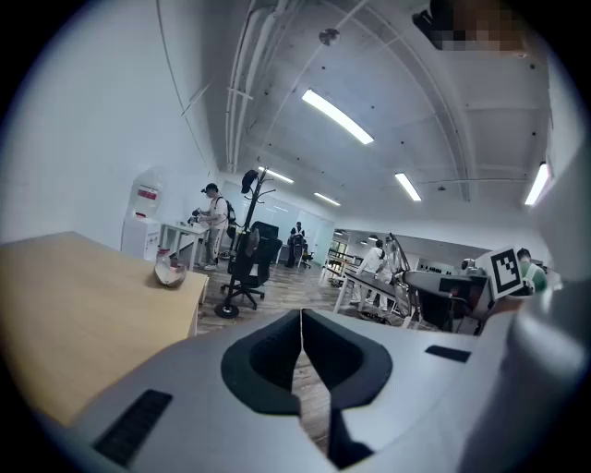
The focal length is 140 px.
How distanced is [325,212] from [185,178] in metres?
4.734

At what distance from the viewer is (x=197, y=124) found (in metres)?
1.505

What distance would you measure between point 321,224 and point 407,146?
3.850 m

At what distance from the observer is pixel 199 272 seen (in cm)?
219.3

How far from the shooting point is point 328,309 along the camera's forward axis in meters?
2.326

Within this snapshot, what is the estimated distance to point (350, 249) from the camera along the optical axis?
544.5 cm

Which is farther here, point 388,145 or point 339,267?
point 339,267

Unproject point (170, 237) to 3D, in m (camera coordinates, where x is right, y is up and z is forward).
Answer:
(-2.267, 0.010, 1.980)

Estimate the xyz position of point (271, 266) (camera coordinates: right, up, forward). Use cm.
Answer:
(-79.6, -87.2, 422.6)

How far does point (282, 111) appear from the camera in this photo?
8.189 ft

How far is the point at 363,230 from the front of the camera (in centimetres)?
509.4

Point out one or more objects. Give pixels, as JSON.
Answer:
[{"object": "case", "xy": [171, 273]}]

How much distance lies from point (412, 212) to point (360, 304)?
377.1cm

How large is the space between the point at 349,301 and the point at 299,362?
227.2cm

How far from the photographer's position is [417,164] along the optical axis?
100.36 inches

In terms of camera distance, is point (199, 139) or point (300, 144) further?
point (300, 144)

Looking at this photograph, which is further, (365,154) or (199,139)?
(365,154)

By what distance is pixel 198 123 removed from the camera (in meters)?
1.514
